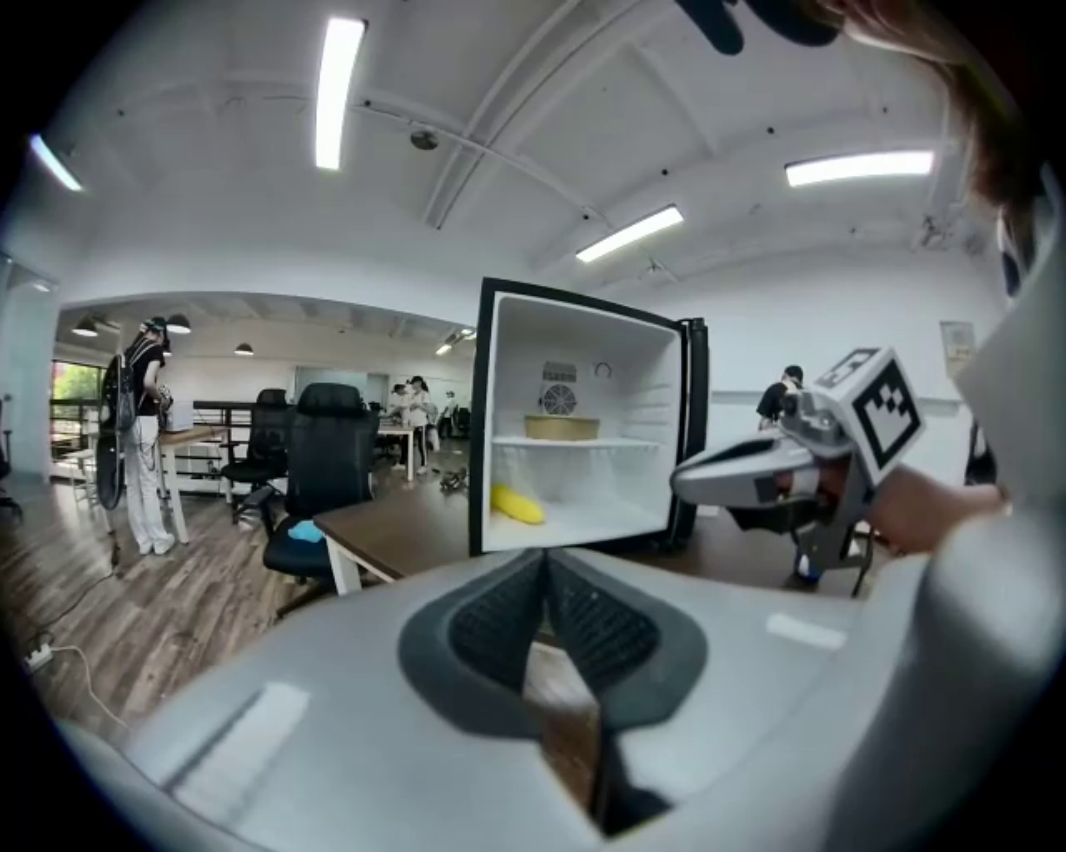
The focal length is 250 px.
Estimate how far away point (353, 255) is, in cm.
223.3
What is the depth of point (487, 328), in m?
0.373
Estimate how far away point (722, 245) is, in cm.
230.1
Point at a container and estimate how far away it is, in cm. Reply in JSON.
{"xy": [565, 430], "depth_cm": 47.0}
